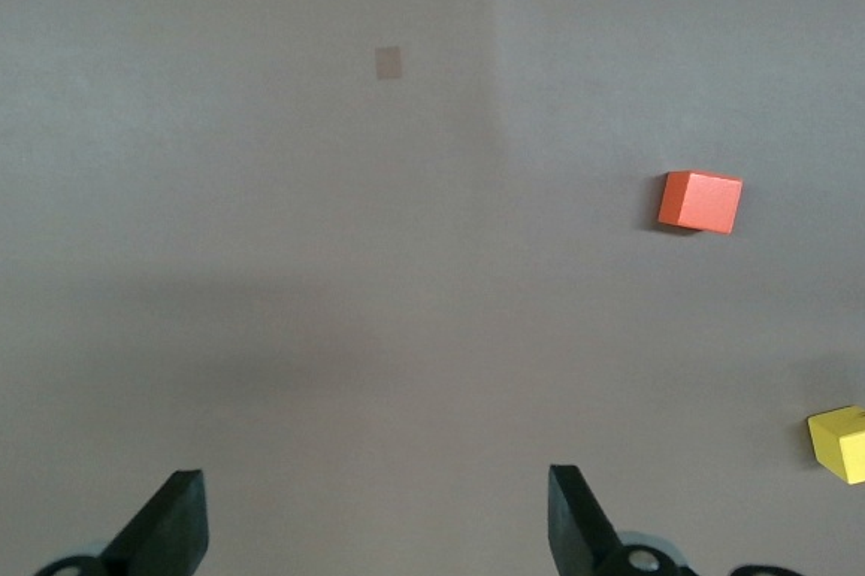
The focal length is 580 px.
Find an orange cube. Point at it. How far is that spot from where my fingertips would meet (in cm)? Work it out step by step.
Where the fingertips would meet: pixel (380, 477), depth ~ 16.4 cm
Orange cube: pixel (699, 200), depth ~ 50.4 cm
Ahead = object depth - fingertip depth = 50.4 - 16.4 = 34.0 cm
Right of the fingertips ~ 25.8 cm
Down from the fingertips ~ -11.3 cm
Distance = sqrt(ahead**2 + right**2 + down**2) = sqrt(34.0**2 + 25.8**2 + (-11.3)**2) = 44.2 cm
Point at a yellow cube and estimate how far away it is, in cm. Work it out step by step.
Pixel: (852, 437)
Edge pixels: (844, 407), (863, 481)
Apparent span = sqrt((863 - 844)**2 + (481 - 407)**2) = 76 px
Physical span ~ 6.8 cm
Depth = focal length * physical span / apparent span = 580 * 6.8 / 76 = 51.9 cm
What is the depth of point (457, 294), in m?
0.57
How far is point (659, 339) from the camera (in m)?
0.57
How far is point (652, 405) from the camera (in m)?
0.58
